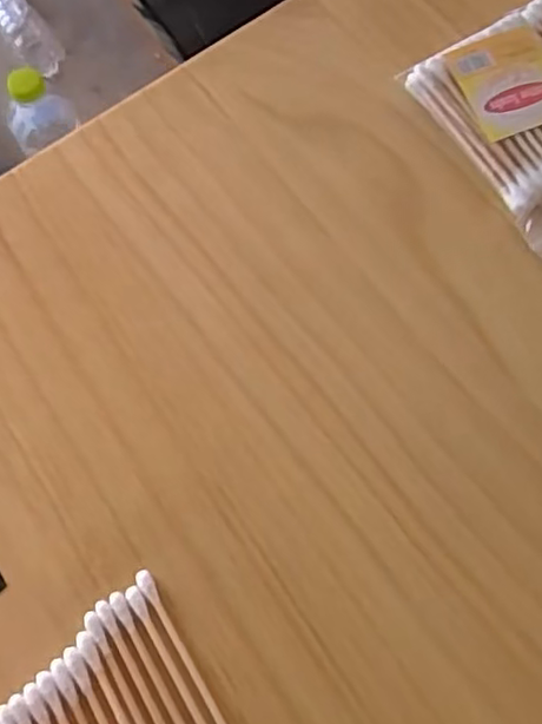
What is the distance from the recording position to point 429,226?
0.268 meters

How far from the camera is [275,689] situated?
9.00 inches

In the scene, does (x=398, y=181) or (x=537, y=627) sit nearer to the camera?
(x=537, y=627)

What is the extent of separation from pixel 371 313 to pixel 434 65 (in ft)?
0.334

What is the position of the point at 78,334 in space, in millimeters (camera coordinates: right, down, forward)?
(-69, -10, 261)

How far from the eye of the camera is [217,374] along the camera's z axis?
0.840 feet

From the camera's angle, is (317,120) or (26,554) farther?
(317,120)

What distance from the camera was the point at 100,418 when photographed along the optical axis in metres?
0.253

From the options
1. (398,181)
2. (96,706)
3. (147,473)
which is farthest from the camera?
(398,181)

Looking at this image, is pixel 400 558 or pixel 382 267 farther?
pixel 382 267

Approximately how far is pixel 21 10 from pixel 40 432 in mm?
864

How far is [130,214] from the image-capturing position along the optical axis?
277mm

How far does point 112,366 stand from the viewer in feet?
0.842

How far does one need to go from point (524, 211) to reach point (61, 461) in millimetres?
186

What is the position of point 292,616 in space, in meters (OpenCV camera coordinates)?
(0.007, 0.079, 0.235)

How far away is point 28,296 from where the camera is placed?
0.266 meters

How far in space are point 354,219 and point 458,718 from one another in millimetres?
168

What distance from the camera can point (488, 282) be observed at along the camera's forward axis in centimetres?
26.0

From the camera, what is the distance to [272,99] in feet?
0.950

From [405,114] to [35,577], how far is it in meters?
0.213

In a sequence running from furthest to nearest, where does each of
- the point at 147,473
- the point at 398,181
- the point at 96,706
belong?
the point at 398,181
the point at 147,473
the point at 96,706

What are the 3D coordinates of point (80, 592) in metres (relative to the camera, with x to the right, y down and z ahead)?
(-0.060, 0.072, 0.237)

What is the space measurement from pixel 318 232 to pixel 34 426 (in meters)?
0.122
